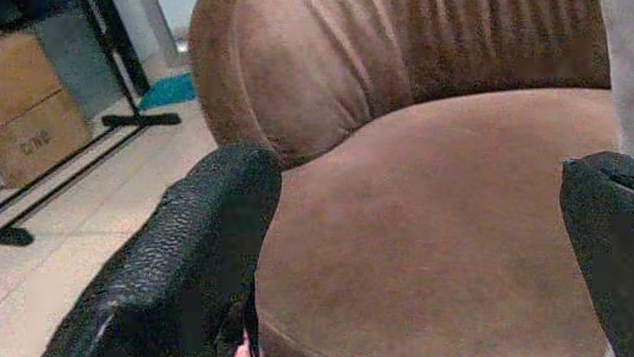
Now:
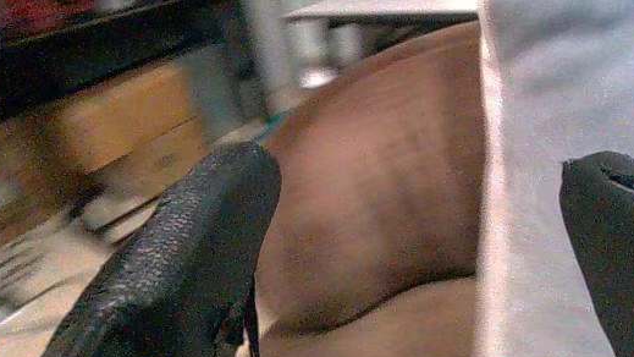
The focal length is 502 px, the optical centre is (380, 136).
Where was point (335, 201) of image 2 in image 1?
[292, 30]
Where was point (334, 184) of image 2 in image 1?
[288, 13]
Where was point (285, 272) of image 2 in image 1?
[259, 101]
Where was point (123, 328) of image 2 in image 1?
on the gripper
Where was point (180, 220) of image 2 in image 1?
on the gripper
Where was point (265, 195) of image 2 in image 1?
on the gripper
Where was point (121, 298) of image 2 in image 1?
on the gripper
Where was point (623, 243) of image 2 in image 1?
on the gripper
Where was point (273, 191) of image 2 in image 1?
on the gripper
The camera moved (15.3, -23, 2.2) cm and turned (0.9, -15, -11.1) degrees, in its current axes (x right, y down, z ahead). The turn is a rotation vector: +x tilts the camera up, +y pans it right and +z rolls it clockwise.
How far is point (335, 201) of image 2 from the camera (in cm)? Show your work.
Same point in image 1: (292, 30)
Lens distortion: small
Without the rotation = (292, 30) rotated by (-0.9, 15, 11.1) degrees = (445, 37)
Parallax in y = 37 − 201 = -164 px
Pixels from centre = 37 − 136 = -99 px
Depth = (focal length × move down − pixels from centre × move ahead) ÷ parallax = (502 × (-23) − (-99) × 2.2) ÷ (-164) = (-11546 − (-217.8)) ÷ (-164) = -11328.2 ÷ (-164) = 69.1 cm
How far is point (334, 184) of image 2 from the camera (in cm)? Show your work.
Same point in image 1: (288, 13)
Lens distortion: small
Without the rotation = (288, 13) rotated by (-0.9, 15, 11.1) degrees = (444, 20)
Parallax in y = 20 − 184 = -164 px
Pixels from centre = 20 − 136 = -116 px
Depth = (focal length × move down − pixels from centre × move ahead) ÷ parallax = (502 × (-23) − (-116) × 2.2) ÷ (-164) = (-11546 − (-255.2)) ÷ (-164) = -11290.8 ÷ (-164) = 68.8 cm
